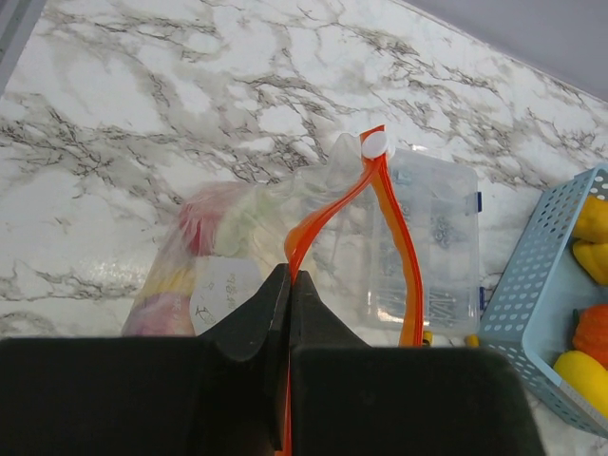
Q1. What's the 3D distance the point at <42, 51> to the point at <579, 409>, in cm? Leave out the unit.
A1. 68

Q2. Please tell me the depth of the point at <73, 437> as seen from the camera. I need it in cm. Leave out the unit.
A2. 3

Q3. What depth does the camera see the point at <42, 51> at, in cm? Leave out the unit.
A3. 37

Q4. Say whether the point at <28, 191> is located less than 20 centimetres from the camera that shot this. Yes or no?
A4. no

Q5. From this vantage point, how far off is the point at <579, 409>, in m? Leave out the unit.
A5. 0.41

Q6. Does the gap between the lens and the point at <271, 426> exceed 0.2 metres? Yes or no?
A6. no

